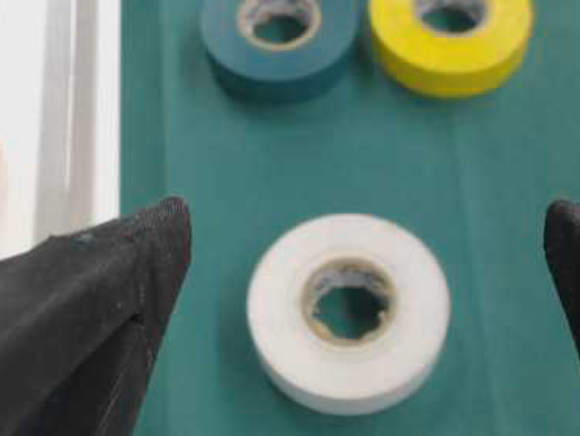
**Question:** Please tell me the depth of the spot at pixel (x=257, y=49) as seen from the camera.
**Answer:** 17.7 inches

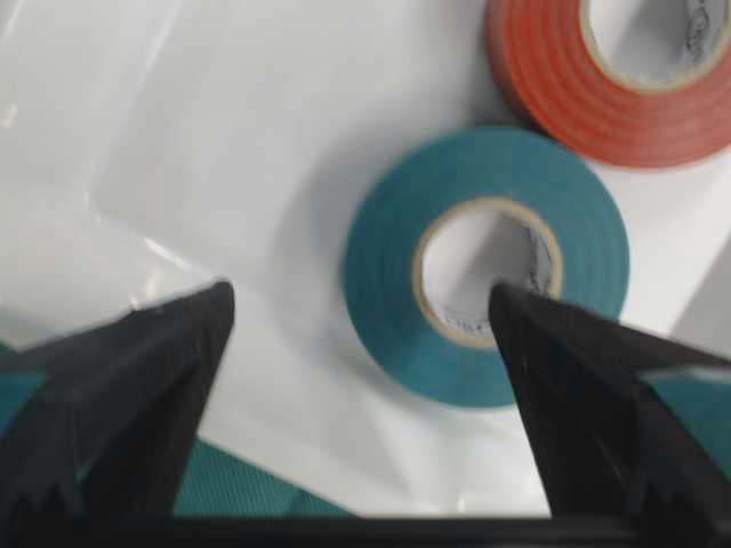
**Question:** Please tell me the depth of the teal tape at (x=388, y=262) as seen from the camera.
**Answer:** 7.2 inches

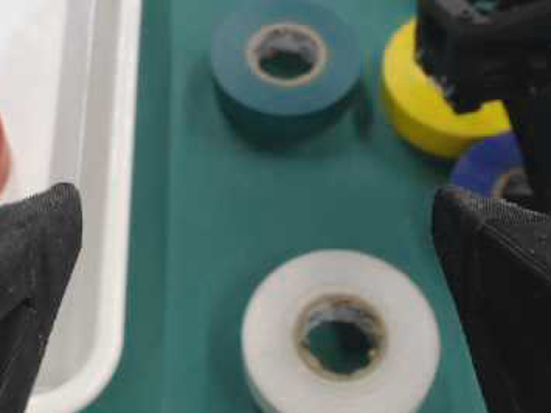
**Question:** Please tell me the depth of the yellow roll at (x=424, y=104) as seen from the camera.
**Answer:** 17.7 inches

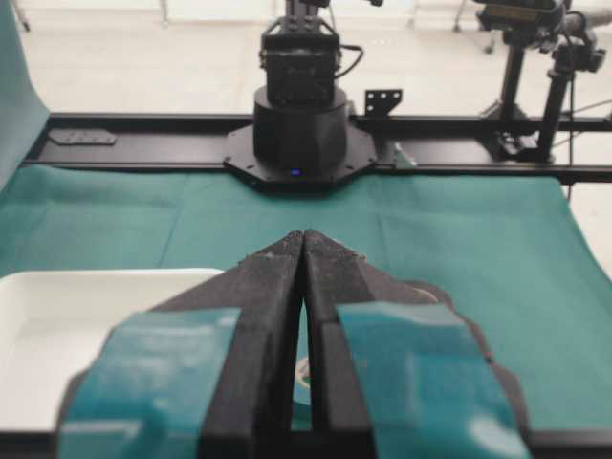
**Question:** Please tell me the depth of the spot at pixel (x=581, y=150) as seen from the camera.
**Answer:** 36.6 inches

